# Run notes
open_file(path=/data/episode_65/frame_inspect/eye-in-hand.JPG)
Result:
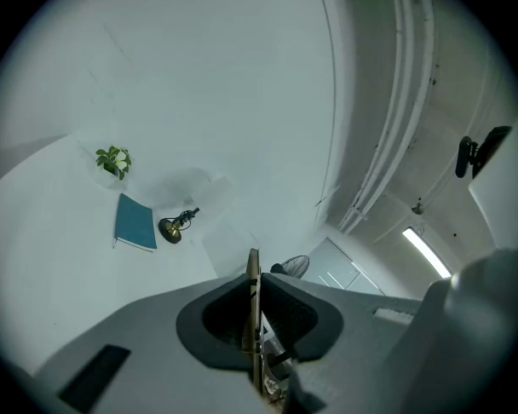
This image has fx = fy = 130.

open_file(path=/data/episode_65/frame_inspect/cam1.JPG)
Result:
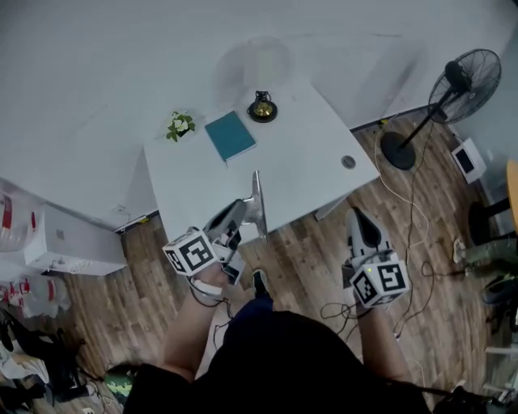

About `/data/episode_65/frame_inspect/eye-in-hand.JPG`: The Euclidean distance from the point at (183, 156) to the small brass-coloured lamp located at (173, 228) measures fourteen inches.
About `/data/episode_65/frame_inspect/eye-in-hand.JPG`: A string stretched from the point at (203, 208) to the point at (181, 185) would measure eight inches.
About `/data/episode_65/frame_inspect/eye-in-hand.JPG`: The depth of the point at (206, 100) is seventeen inches.
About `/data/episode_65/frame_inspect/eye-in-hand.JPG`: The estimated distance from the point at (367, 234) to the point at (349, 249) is twenty-four inches.
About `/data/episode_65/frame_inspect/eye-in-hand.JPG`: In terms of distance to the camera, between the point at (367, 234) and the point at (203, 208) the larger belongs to the point at (367, 234).
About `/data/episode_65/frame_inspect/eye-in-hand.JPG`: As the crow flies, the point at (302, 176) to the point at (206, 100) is forty inches.
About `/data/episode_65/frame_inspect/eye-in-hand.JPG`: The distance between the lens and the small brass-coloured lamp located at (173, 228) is twenty-two inches.
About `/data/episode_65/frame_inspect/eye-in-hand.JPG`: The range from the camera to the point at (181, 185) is twenty-three inches.
